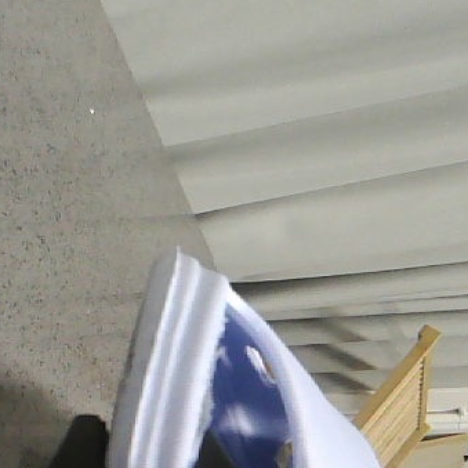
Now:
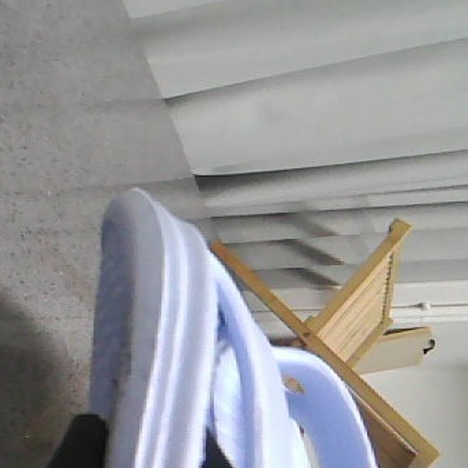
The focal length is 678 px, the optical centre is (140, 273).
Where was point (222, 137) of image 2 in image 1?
[250, 248]
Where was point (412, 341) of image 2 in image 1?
[451, 447]
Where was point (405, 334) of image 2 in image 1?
[444, 440]
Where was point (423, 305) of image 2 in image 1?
[459, 411]
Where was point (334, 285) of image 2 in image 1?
[368, 389]
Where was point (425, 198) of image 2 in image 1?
[453, 305]
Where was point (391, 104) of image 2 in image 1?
[412, 218]
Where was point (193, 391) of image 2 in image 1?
moved
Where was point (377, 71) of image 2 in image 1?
[396, 189]
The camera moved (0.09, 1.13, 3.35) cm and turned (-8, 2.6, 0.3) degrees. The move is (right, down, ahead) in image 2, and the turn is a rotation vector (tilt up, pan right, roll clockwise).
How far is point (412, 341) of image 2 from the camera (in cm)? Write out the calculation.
In image 1: (451, 447)
Lens distortion: small
Corrected for the turn = (451, 447) rotated by (8, -2.6, -0.3) degrees = (408, 345)
Shift in x = 408 - 412 = -4 px, too small to triangulate
Depth ~ 158.1 cm
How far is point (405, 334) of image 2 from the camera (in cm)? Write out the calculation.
In image 1: (444, 440)
Lens distortion: small
Corrected for the turn = (444, 440) rotated by (8, -2.6, -0.3) degrees = (402, 339)
Shift in y = 339 - 334 = 5 px, too small to triangulate
Depth ~ 153.4 cm
